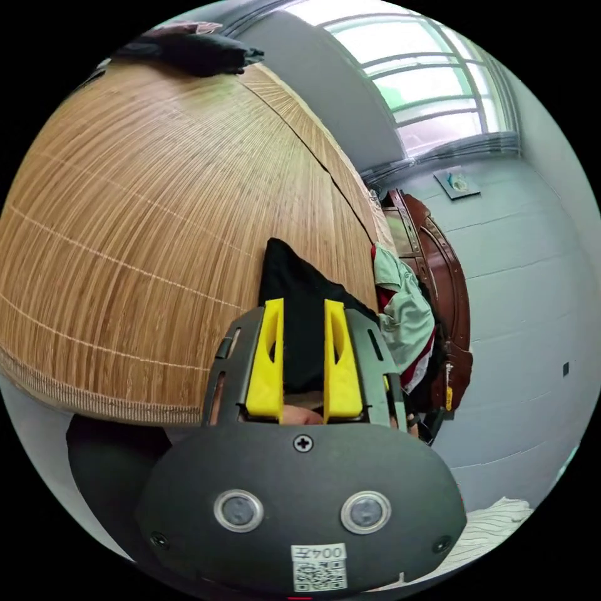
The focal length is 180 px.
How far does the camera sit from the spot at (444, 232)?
1287 millimetres
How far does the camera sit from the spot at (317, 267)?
328 millimetres
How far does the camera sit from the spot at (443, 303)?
1116 millimetres
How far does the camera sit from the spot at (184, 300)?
127 millimetres
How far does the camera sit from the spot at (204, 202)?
154 millimetres
